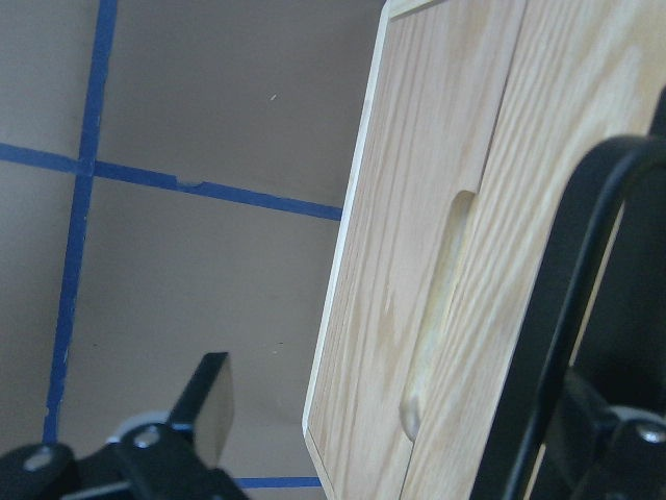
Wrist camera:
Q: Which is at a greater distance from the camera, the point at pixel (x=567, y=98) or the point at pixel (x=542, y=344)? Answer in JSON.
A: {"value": "point at pixel (x=567, y=98)"}
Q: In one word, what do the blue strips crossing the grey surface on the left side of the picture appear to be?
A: Tape
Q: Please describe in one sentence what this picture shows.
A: The picture shows a pale wooden object with an elongated recess beside a grey surface marked with blue lines, with black parts in the foreground.
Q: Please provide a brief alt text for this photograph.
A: Wooden object beside a blue-lined grey surface
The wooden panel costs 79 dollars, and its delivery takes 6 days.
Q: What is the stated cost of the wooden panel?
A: The stated cost of the wooden panel is 79 dollars.
